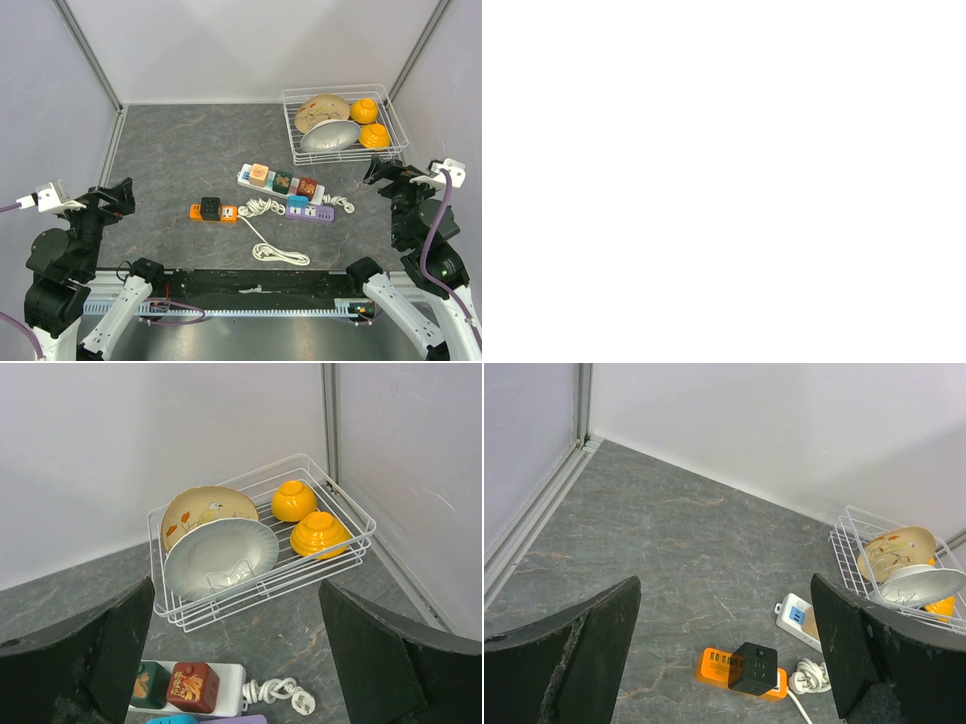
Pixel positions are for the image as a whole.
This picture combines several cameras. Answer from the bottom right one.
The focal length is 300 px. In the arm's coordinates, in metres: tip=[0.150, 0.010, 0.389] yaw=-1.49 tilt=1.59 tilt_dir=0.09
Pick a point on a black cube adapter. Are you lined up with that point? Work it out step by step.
Black cube adapter: pixel (753, 668)
Spot straight below the gripper: (623, 721)
Gap right in the picture ≈ 0.165 m
Gap up in the picture ≈ 0.067 m
Picture right, in the arm's axes = (cos(yaw), sin(yaw)) = (cos(-1.49), sin(-1.49)) = (0.081, -0.997)
Picture up, in the arm's axes = (-sin(yaw), cos(yaw)) = (0.997, 0.081)
Move = gap right * picture right + gap up * picture up = 0.165 * (0.081, -0.997) + 0.067 * (0.997, 0.081) = (0.080, -0.159) m
New position = tip + move = (0.150, 0.010) + (0.080, -0.159) = (0.230, -0.149) m
Distance to move = sqrt(0.080^2 + (-0.159)^2) = 0.178 m
Lined up (within 0.02 m)? 0.178 >= 0.02, so no
